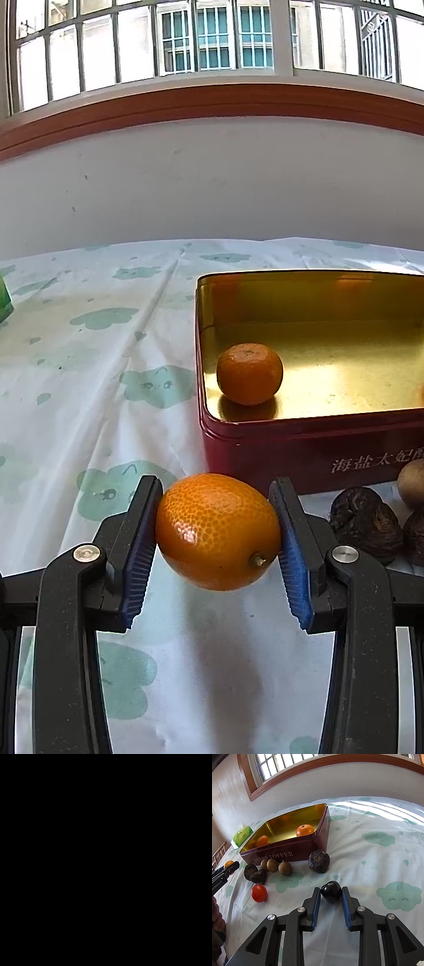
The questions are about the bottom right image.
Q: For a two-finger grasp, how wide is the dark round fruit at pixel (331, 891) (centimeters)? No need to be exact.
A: A gripper closing on the dark round fruit at pixel (331, 891) needs an opening of about 2cm.
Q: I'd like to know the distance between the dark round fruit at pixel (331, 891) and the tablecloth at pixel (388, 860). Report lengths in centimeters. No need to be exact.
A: Straight-line distance, the dark round fruit at pixel (331, 891) to the tablecloth at pixel (388, 860): 11cm.
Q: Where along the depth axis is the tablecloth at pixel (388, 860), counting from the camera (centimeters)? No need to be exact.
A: The estimated depth of the tablecloth at pixel (388, 860) from the camera is 15cm.
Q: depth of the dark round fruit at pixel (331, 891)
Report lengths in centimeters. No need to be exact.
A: In camera coordinates, the dark round fruit at pixel (331, 891) has a depth of 11cm.
